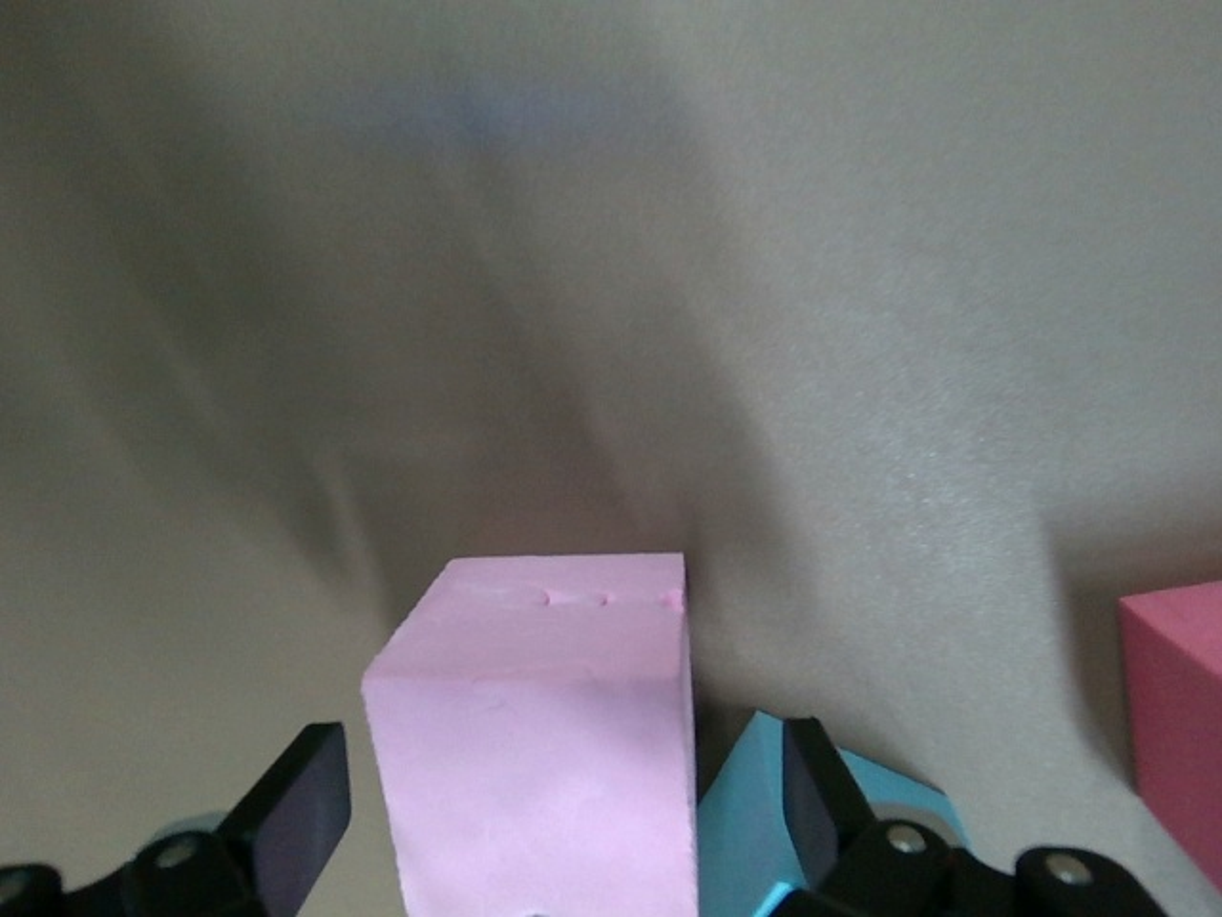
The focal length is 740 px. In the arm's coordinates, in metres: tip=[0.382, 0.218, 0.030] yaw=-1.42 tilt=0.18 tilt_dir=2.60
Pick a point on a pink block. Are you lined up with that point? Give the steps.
Pink block: pixel (539, 734)
Where the gripper would land: (566, 730)
Gap right in the picture ≈ 0.000 m
Gap up in the picture ≈ 0.017 m
Picture right, in the arm's axes = (cos(yaw), sin(yaw)) = (cos(-1.42), sin(-1.42)) = (0.150, -0.989)
Picture up, in the arm's axes = (-sin(yaw), cos(yaw)) = (0.989, 0.150)
Move = gap right · picture right + gap up · picture up = 0.000 · (0.150, -0.989) + 0.017 · (0.989, 0.150) = (0.017, 0.003) m
New position = tip + move = (0.382, 0.218) + (0.017, 0.003) = (0.399, 0.221) m
Length of the move = √(0.017² + 0.003²) = 0.017 m
Lined up (within 0.02 m)? 0.017 < 0.02, so yes
